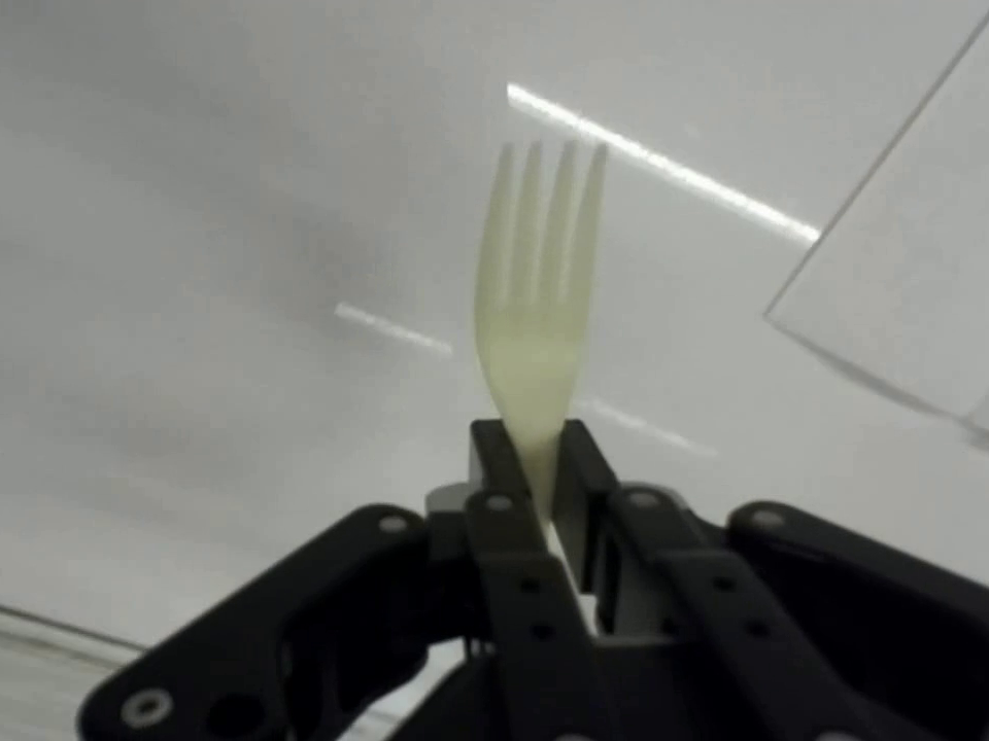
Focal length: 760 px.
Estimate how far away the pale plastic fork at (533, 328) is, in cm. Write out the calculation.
True size ≈ 2.3 cm
Endpoints: (475, 322), (585, 335)
Apparent size = √((585 - 475)² + (335 - 322)²) = 111 px
Depth = focal length · true size / apparent size = 760 · 2.3 / 111 = 15.7 cm
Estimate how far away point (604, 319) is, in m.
0.223
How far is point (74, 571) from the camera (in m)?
0.270
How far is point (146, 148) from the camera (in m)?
0.201
